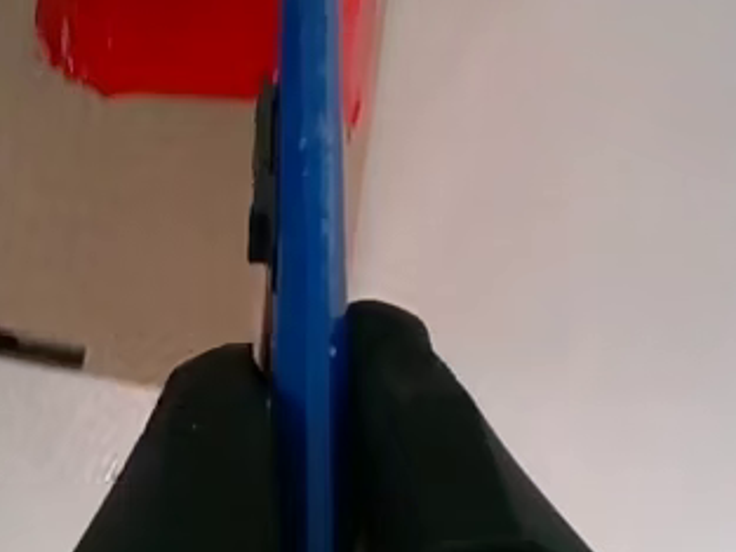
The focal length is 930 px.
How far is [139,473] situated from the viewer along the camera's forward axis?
0.066 m

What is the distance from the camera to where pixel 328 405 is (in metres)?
0.074

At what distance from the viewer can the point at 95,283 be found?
140mm

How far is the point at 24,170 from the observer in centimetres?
14.0

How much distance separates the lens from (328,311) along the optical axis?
78 mm

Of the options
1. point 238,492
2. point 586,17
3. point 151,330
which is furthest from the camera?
point 586,17

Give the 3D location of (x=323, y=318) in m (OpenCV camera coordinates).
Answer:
(-0.004, 0.004, 0.078)

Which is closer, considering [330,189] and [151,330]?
[330,189]

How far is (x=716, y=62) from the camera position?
0.210 metres

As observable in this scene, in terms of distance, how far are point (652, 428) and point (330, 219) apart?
0.517 ft

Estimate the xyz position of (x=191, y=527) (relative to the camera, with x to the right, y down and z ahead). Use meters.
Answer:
(-0.012, 0.017, 0.061)

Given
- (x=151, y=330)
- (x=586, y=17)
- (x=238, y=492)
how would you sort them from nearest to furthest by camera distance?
(x=238, y=492) < (x=151, y=330) < (x=586, y=17)

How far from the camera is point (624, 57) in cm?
21.2

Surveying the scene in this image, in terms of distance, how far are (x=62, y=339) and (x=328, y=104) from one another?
0.076 m

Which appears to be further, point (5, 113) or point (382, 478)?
point (5, 113)

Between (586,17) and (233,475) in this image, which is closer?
(233,475)

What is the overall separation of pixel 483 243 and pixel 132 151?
4.06 inches

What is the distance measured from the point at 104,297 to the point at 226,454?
0.258 feet

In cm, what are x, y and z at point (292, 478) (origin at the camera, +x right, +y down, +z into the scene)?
(-0.6, 1.5, 7.0)

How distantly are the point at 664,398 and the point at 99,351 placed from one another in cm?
13.4

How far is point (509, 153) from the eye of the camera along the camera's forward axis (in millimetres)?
216

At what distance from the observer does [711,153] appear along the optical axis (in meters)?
0.212
